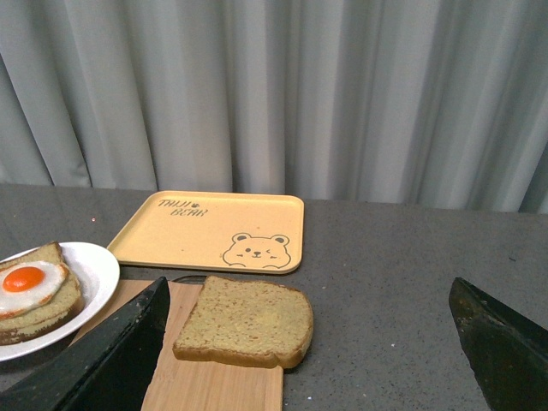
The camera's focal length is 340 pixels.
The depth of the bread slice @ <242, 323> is 0.39 m.
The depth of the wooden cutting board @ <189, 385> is 0.34 m.
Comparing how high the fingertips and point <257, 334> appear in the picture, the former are higher.
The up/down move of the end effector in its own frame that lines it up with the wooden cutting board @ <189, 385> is 0.25 m down.
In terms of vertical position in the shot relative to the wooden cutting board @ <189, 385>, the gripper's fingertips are further up.
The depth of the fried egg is 0.42 m.
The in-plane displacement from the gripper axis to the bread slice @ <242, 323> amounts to 0.04 m left and 0.24 m down.
